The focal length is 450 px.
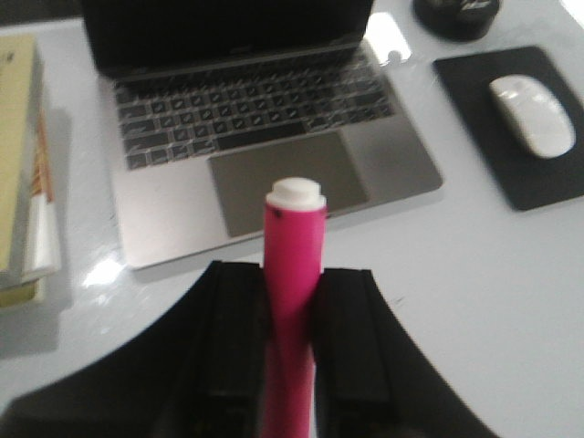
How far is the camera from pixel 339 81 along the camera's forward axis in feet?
1.627

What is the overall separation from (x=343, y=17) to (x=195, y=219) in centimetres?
29.0

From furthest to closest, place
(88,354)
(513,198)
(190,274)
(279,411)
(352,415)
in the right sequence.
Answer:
1. (513,198)
2. (190,274)
3. (88,354)
4. (279,411)
5. (352,415)

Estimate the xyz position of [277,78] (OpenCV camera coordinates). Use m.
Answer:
(-0.016, -0.130, 0.484)

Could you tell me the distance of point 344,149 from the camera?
450 mm

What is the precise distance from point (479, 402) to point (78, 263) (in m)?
0.338

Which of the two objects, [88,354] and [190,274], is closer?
[88,354]

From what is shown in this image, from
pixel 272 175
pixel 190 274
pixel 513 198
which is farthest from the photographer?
pixel 513 198

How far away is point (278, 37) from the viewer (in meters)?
0.497

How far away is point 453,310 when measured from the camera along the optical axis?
0.389 metres

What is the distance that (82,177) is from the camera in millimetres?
406

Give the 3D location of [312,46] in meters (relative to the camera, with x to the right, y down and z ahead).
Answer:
(0.023, -0.176, 0.517)

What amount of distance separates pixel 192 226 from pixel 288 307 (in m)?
0.290

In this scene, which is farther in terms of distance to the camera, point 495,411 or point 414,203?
point 414,203

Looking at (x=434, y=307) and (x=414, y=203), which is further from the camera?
(x=414, y=203)

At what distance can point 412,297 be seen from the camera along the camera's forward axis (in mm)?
390

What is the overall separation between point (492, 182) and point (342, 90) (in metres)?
0.184

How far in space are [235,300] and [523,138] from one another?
0.471m

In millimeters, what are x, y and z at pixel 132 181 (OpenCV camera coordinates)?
(-142, -16, 399)

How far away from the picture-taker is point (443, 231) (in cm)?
42.8

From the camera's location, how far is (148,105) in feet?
1.453

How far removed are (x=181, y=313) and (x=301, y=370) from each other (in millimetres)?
41

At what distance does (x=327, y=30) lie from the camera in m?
0.514
